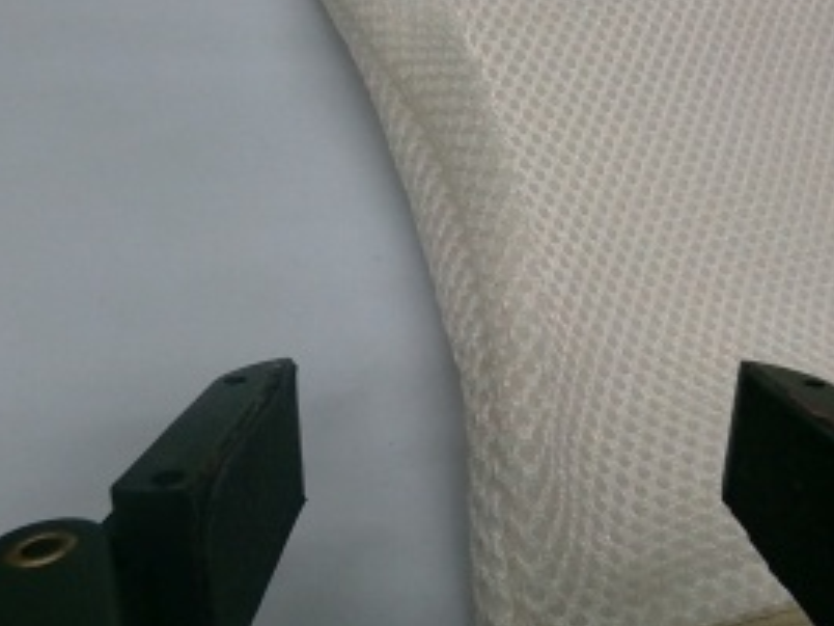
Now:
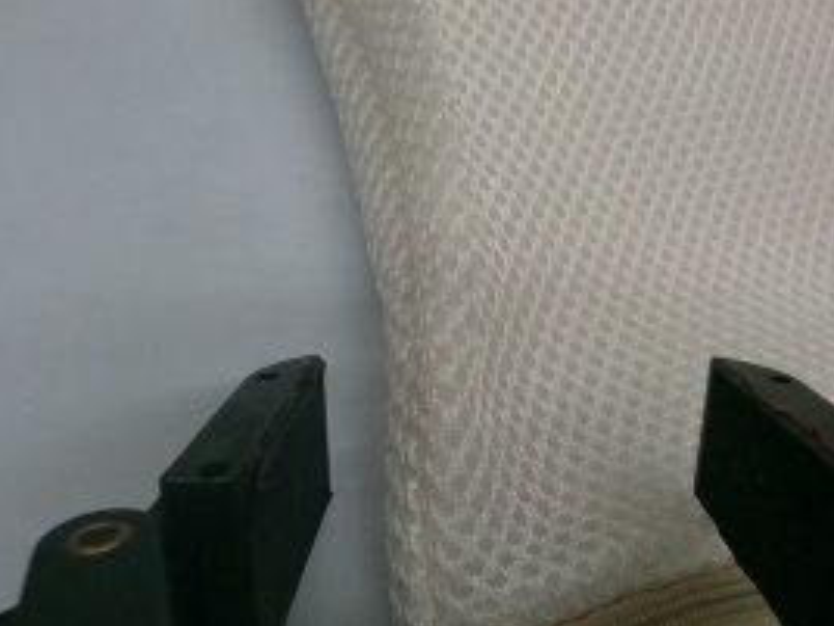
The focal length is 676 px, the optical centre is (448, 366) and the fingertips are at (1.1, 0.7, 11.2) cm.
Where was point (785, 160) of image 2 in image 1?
[812, 236]
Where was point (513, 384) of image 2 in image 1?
[580, 443]
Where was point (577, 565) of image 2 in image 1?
[649, 608]
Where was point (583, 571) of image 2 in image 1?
[655, 614]
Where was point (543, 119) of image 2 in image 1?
[592, 204]
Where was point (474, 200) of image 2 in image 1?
[537, 279]
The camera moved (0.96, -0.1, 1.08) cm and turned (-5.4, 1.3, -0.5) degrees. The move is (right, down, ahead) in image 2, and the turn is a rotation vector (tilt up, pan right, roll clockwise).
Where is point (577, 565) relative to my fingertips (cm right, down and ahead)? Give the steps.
Same point in image 1: (649, 608)
Lens distortion: small
With the camera's turn undone = (649, 608) rotated by (5.4, -1.3, 0.5) degrees = (625, 539)
Parallax in x = 625 - 577 = 48 px
Pixels from centre = 625 - 448 = 177 px
Depth = (focal length * move right - pixels from centre * move ahead) / parallax = (676 * 0.96 - 177 * 1.08) / 48 = (648.96 - 191.16) / 48 = 457.8 / 48 = 9.5 cm
Right of the camera = (x - centre x) * depth / focal length = (577 - 448) * 9.5 / 676 = 1.8 cm
Down from the camera = (y - centre y) * depth / focal length = (565 - 366) * 9.5 / 676 = 2.8 cm
From the fingertips = (right, down, depth) - fingertips = (1.8, 2.8, 9.5) - (1.1, 0.7, 11.2) = (0.7, 2.1, -1.7) cm
Would the fingertips close on that exact spot? maybe
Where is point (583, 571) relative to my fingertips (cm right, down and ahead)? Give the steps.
Same point in image 1: (655, 614)
Lens distortion: small
With the camera's turn undone = (655, 614) rotated by (5.4, -1.3, 0.5) degrees = (631, 544)
Parallax in x = 631 - 583 = 48 px
Pixels from centre = 631 - 448 = 183 px
Depth = (focal length * move right - pixels from centre * move ahead) / parallax = (676 * 0.96 - 183 * 1.08) / 48 = (648.96 - 197.64) / 48 = 451.32 / 48 = 9.4 cm
Right of the camera = (x - centre x) * depth / focal length = (583 - 448) * 9.4 / 676 = 1.9 cm
Down from the camera = (y - centre y) * depth / focal length = (571 - 366) * 9.4 / 676 = 2.9 cm
From the fingertips = (right, down, depth) - fingertips = (1.9, 2.9, 9.4) - (1.1, 0.7, 11.2) = (0.8, 2.2, -1.8) cm
Would the fingertips close on that exact spot? maybe
